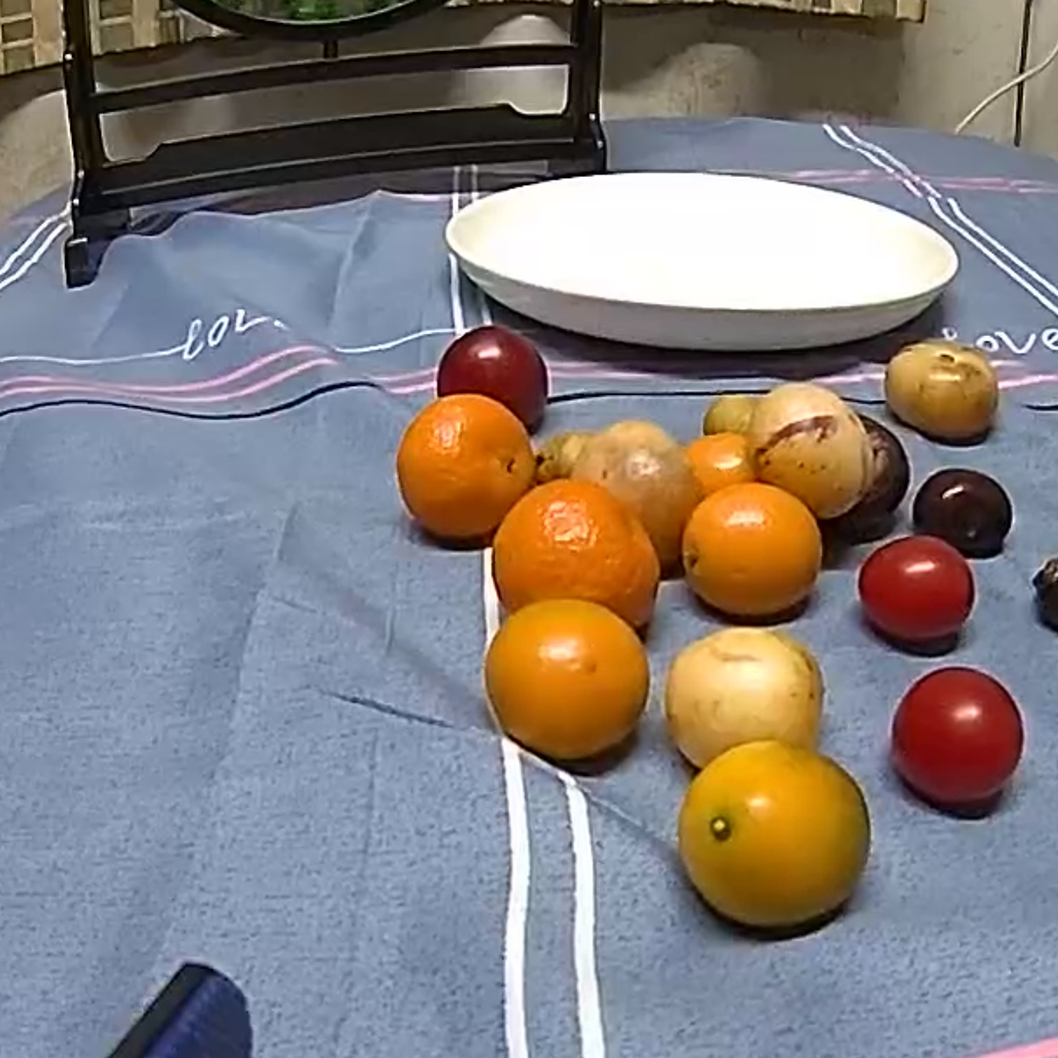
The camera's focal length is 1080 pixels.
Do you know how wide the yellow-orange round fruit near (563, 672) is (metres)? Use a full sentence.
From the image, the width of the yellow-orange round fruit near (563, 672) is estimated at 0.037 metres.
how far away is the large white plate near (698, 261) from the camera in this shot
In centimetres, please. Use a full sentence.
Seen from the camera, the large white plate near (698, 261) lies at a depth of 55.2 centimetres.
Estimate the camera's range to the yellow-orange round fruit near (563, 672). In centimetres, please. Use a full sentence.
Relative to the camera, the yellow-orange round fruit near (563, 672) sits at a depth of 24.0 centimetres.
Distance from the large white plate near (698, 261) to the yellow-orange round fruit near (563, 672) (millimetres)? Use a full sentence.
The actual distance between the yellow-orange round fruit near (563, 672) and the large white plate near (698, 261) is close to 384 millimetres.
